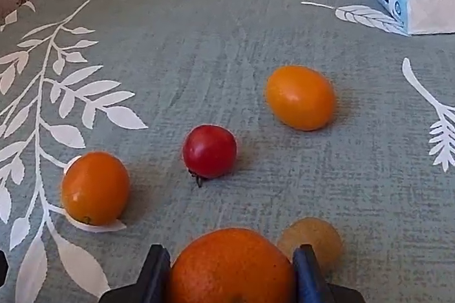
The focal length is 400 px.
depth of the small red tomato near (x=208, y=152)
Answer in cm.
I'd estimate 20.8 cm.

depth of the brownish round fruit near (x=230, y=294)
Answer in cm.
I'd estimate 10.2 cm.

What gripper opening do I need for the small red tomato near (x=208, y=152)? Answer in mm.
Close to 29 mm.

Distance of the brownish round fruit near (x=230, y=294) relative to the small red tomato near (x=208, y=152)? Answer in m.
Close to 0.114 m.

